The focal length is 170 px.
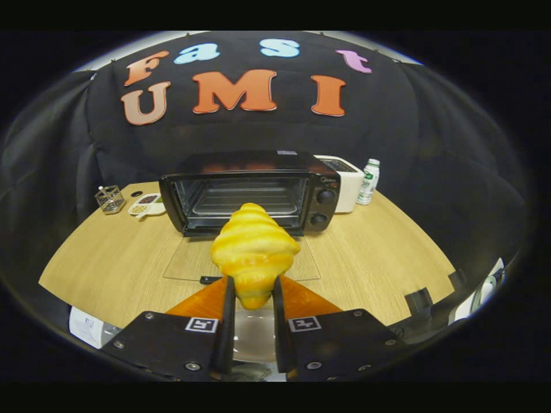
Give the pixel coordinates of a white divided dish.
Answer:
(147, 205)

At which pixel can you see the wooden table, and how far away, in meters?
[111, 269], 0.187 meters

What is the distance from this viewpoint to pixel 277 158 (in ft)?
1.285

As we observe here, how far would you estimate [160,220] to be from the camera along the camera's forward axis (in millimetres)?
394

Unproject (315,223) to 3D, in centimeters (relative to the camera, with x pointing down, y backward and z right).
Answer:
(3.7, -35.8, 9.4)

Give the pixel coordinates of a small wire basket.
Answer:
(109, 199)

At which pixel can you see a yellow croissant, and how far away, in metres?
(253, 249), 0.132 metres

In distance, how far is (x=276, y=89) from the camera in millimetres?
598

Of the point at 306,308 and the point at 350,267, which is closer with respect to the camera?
the point at 306,308

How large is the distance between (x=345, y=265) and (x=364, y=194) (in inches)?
12.72

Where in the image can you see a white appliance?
(348,183)

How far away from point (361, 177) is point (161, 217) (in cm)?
61.8

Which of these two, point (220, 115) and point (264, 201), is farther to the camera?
point (220, 115)

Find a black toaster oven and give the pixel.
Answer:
(249, 192)

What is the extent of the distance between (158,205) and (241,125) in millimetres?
554

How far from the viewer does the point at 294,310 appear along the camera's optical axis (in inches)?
3.35

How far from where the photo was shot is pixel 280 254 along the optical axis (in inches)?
5.53

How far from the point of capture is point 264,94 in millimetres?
618

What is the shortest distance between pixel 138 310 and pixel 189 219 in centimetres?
26.2

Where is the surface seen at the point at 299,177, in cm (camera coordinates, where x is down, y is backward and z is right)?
(-5.7, -31.0, 5.0)

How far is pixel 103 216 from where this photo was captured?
0.328m

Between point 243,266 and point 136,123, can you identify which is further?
point 136,123

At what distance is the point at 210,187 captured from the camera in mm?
481
